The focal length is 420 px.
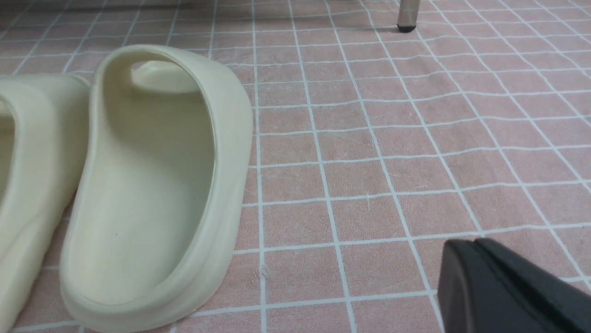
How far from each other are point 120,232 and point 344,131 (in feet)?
0.654

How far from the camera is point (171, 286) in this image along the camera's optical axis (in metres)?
0.226

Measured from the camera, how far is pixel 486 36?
0.494 m

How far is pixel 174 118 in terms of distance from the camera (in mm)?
339

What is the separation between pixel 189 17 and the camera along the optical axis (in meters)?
0.545

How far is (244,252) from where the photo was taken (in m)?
0.279

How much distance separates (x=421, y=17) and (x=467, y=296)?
51.0 centimetres

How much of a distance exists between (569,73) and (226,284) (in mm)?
405

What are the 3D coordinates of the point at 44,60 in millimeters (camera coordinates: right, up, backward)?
(-285, 123, -475)

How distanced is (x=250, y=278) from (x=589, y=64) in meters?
0.426

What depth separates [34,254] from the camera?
26.1cm

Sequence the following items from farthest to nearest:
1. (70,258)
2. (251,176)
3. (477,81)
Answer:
(477,81) → (251,176) → (70,258)

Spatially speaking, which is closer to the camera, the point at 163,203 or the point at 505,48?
the point at 163,203

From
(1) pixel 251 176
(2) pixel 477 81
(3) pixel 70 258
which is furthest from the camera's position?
(2) pixel 477 81

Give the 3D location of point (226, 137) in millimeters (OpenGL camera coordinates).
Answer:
(-49, 22, -291)

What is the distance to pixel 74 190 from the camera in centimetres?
31.1

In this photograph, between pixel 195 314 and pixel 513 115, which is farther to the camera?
pixel 513 115

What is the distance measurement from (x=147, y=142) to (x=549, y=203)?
30.2cm

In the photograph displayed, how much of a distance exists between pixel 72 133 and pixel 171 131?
0.069 metres

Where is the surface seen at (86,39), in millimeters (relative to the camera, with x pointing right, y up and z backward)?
(-256, 159, -512)

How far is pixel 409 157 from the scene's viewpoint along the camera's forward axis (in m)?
0.343

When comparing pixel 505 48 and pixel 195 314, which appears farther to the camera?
pixel 505 48

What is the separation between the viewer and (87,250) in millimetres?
255
